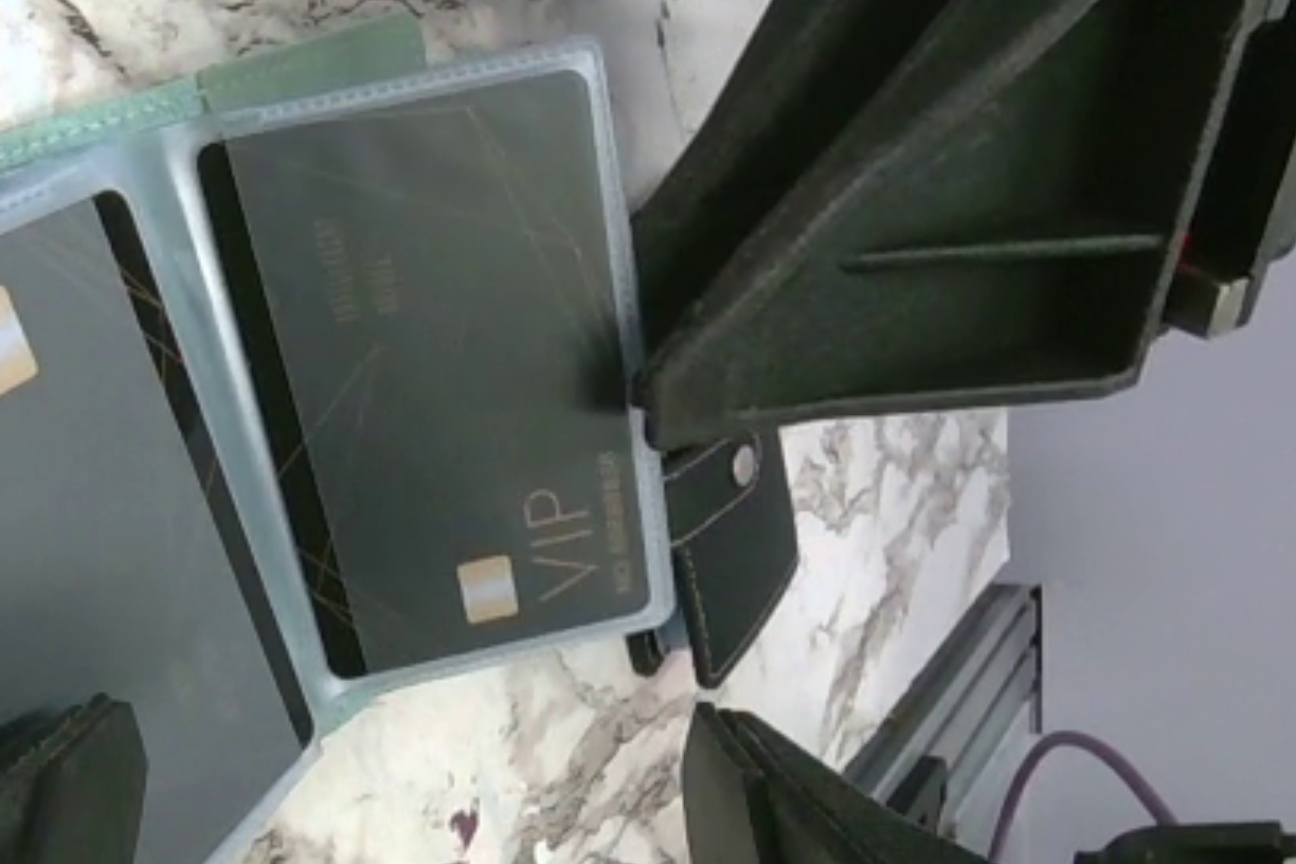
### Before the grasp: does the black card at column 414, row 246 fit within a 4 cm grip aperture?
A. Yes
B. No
B

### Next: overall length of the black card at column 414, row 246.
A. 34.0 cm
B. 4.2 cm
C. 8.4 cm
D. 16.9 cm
C

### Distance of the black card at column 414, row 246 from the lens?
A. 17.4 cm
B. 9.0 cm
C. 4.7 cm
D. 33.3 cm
A

